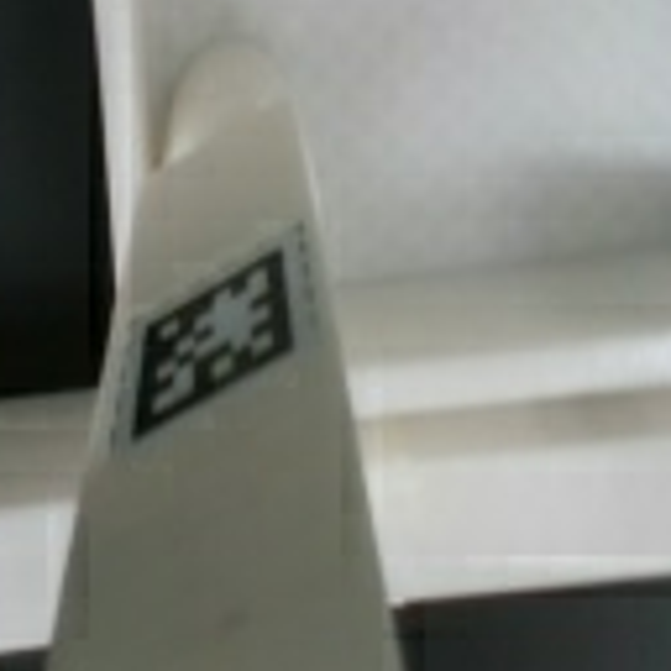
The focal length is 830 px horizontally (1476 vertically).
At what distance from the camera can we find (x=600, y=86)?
20.2 cm

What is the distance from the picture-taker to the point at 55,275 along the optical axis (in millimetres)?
192

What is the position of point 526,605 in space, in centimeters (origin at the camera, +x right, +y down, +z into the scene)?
(5.2, 4.2, 23.6)

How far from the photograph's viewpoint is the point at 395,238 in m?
0.20

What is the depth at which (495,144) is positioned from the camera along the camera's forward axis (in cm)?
20.1

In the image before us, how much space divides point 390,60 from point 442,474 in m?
0.06

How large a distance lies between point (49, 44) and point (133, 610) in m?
0.13

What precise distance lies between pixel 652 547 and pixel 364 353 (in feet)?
0.24

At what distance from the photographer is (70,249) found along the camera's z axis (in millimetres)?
191

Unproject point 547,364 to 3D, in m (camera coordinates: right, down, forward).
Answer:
(0.047, 0.004, 0.189)

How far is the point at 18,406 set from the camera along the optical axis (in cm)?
18.9

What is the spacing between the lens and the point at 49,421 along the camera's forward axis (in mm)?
185

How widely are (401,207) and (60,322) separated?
0.275 ft

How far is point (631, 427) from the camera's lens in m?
0.20

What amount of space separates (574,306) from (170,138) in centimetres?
9.5

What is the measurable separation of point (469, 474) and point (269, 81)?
6.7cm

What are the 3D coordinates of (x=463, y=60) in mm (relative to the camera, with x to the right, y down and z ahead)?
(30, -36, 195)

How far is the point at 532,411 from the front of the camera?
19.2cm
